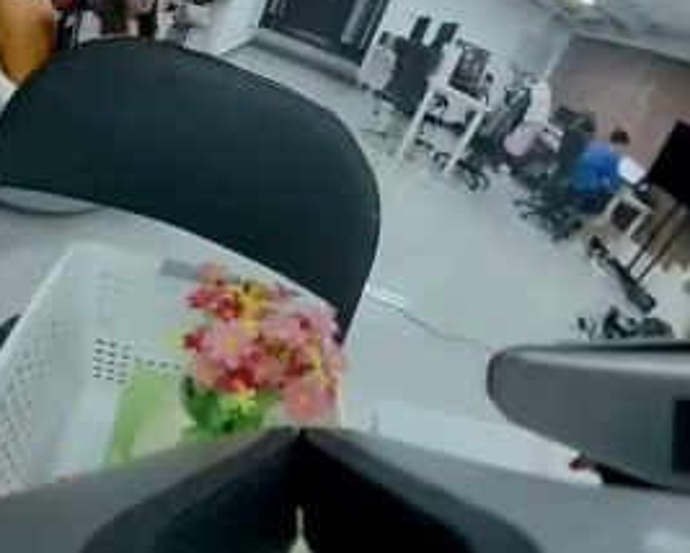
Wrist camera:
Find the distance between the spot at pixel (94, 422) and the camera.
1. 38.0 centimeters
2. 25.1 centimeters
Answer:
1
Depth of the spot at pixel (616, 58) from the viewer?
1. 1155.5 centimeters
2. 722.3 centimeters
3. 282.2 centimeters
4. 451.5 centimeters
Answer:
4
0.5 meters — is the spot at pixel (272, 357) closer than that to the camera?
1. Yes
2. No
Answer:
1
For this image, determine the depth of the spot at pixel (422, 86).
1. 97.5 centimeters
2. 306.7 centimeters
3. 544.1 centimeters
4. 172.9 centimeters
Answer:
2
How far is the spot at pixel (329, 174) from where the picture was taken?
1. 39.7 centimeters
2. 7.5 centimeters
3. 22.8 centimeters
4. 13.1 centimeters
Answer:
1
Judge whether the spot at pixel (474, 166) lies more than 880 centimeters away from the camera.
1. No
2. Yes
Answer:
1
